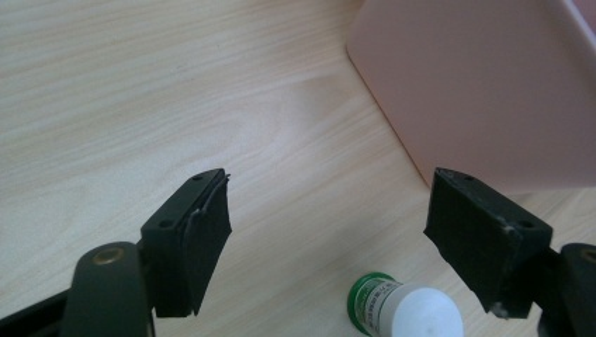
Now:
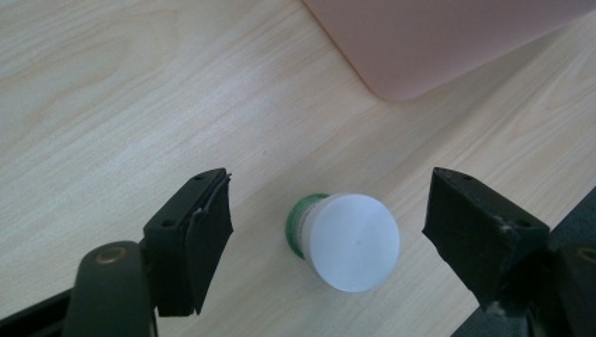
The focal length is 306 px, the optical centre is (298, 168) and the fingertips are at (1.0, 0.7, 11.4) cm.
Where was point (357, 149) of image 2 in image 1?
[413, 235]
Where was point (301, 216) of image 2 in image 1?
[369, 296]
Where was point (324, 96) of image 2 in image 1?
[389, 186]
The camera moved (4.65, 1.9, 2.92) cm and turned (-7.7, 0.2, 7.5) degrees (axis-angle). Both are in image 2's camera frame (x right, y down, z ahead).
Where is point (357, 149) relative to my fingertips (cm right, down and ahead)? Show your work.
In image 1: (413, 235)
Lens distortion: small
Without the rotation = (413, 235) rotated by (7.7, -0.2, -7.5) degrees = (415, 178)
Shift in x = 415 - 357 = 58 px
Pixels from centre = 415 - 298 = 117 px
Depth = (focal length · move right - pixels from centre · move ahead) / shift = (306 · 4.65 - 117 · 2.92) / 58 = (1422.9 - 341.64) / 58 = 1081.26 / 58 = 18.6 cm
Right of the camera = (x - centre x) · depth / focal length = (357 - 298) · 18.6 / 306 = 3.6 cm
Down from the camera = (y - centre y) · depth / focal length = (149 - 168) · 18.6 / 306 = -1.2 cm
Offset = (right, down, depth) - fingertips = (3.6, -1.2, 18.6) - (1.0, 0.7, 11.4) = (2.6, -1.9, 7.2) cm
Between the fingers? no
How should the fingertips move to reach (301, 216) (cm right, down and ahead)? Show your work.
In image 1: (369, 296)
Lens distortion: small
Without the rotation = (369, 296) rotated by (7.7, -0.2, -7.5) degrees = (378, 240)
Shift in x = 378 - 301 = 77 px
Pixels from centre = 378 - 298 = 80 px
Depth = (focal length · move right - pixels from centre · move ahead) / shift = (306 · 4.65 - 80 · 2.92) / 77 = (1422.9 - 233.6) / 77 = 1189.3 / 77 = 15.4 cm
Right of the camera = (x - centre x) · depth / focal length = (301 - 298) · 15.4 / 306 = 0.2 cm
Down from the camera = (y - centre y) · depth / focal length = (216 - 168) · 15.4 / 306 = 2.4 cm
Offset = (right, down, depth) - fingertips = (0.2, 2.4, 15.4) - (1.0, 0.7, 11.4) = (-0.8, 1.7, 4.0) cm
Between the fingers? no
